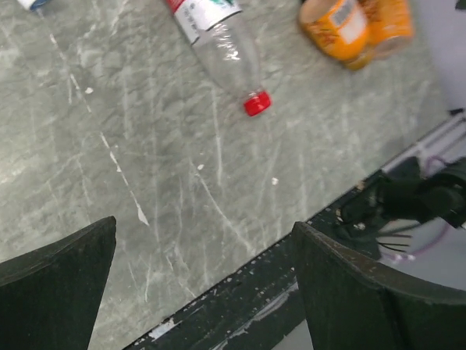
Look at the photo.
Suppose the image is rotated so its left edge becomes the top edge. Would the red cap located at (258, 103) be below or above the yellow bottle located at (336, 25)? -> Above
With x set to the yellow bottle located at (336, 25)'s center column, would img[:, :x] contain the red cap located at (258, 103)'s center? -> Yes
